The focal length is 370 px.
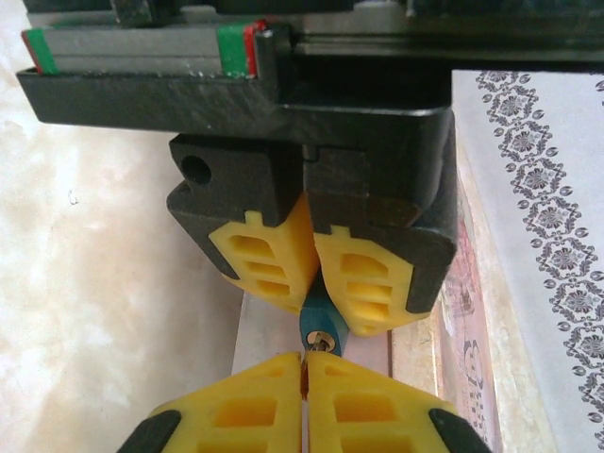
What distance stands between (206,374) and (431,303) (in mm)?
159

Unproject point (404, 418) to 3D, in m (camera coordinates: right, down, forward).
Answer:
(0.017, 0.032, 0.062)

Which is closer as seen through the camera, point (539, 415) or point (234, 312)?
point (234, 312)

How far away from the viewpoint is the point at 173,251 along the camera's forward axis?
8.35 inches

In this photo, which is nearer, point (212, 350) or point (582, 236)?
point (212, 350)

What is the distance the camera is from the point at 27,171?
17.5 centimetres

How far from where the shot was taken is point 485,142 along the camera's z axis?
1.921 feet

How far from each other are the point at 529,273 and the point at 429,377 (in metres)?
0.521

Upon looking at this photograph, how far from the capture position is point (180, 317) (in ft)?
0.669

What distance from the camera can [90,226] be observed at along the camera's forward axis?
18.6cm

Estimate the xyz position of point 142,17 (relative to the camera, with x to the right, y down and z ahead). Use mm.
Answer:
(-22, -29, 51)

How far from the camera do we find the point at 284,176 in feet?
0.224

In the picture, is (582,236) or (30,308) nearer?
(30,308)

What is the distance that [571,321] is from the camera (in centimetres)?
50.5

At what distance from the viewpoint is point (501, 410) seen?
41.1 cm

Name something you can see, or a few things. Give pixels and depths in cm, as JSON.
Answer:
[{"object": "little teal padlock", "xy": [317, 326], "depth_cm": 10.0}]

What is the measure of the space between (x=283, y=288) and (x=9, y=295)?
0.434 feet

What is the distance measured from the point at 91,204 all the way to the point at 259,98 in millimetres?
174
